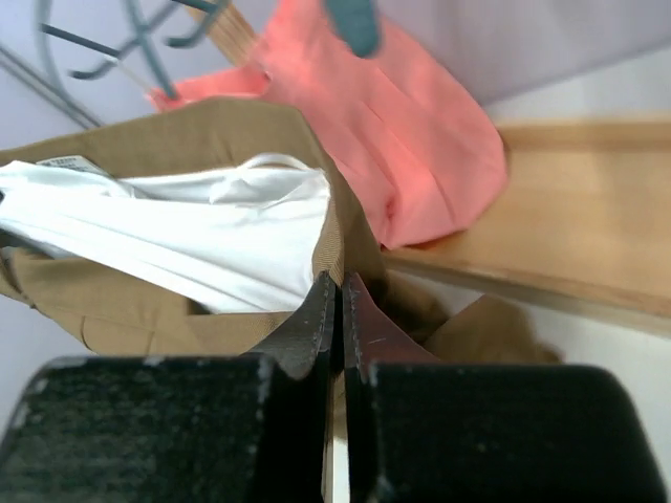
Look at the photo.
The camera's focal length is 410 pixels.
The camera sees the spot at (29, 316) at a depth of 75.9 cm.
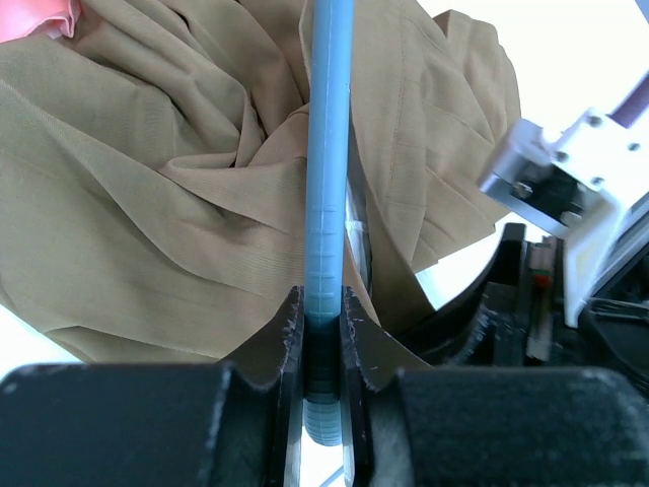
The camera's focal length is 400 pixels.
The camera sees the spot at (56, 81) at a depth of 23.9 cm.
